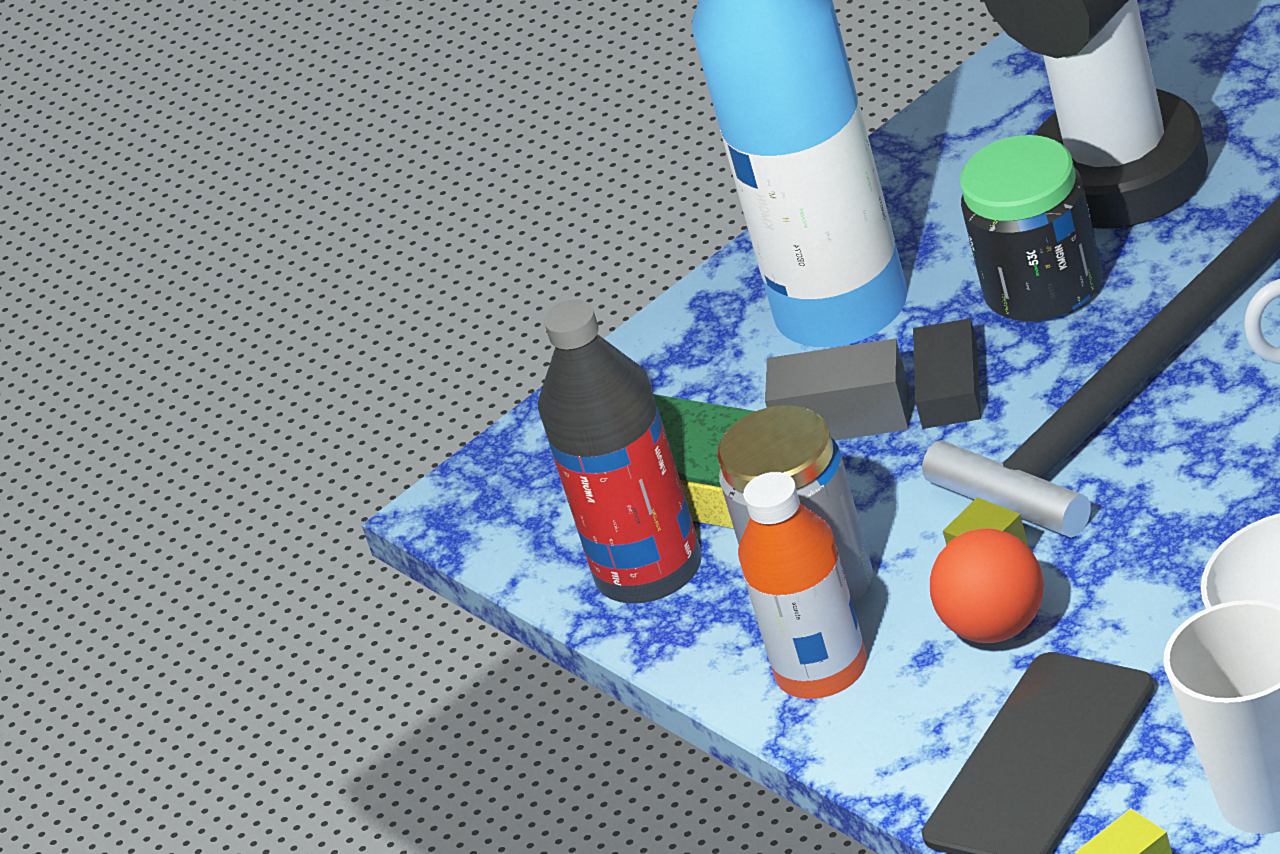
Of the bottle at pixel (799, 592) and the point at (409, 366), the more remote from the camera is the point at (409, 366).
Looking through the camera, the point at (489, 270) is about 15 feet away.
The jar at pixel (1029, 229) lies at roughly 10 feet from the camera.
